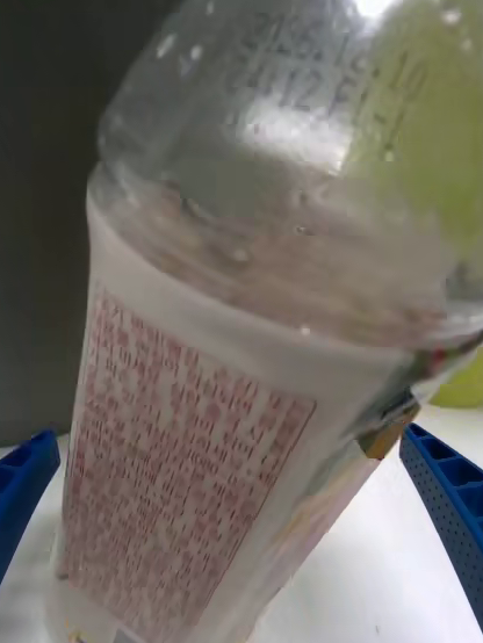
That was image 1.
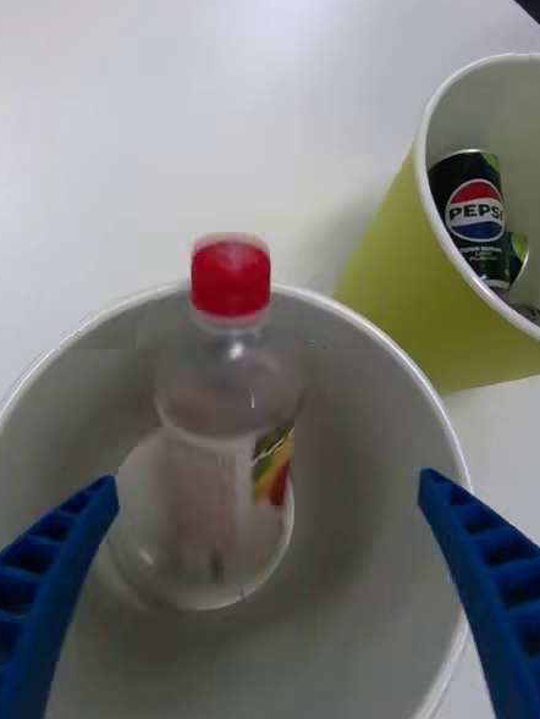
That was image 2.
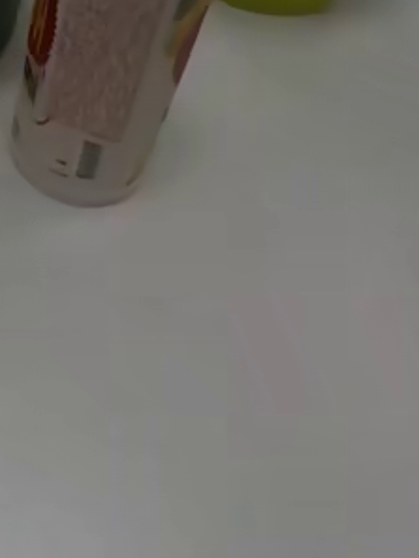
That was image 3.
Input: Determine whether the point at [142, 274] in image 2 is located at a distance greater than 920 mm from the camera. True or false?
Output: false
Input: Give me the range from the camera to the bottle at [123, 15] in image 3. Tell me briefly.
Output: Depth: 271 mm.
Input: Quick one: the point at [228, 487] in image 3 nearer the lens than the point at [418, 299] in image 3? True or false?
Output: true
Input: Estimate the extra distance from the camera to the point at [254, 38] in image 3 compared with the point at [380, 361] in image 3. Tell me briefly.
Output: My estimate is 121 mm.
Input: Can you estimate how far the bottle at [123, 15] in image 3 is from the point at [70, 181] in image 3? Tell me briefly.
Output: Approximately 90 mm.
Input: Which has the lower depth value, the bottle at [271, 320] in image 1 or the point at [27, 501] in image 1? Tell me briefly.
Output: The bottle at [271, 320] in image 1 is the nearer one.
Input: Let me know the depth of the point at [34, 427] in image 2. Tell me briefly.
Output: That's 215 mm.
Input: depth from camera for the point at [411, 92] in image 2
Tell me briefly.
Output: Somewhere near 552 mm.
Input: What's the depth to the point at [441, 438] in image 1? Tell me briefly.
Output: It's 256 mm away.
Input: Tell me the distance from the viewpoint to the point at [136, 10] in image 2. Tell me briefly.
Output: Depth: 511 mm.
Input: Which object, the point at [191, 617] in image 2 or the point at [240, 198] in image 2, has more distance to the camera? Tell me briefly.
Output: The farther one is the point at [240, 198] in image 2.
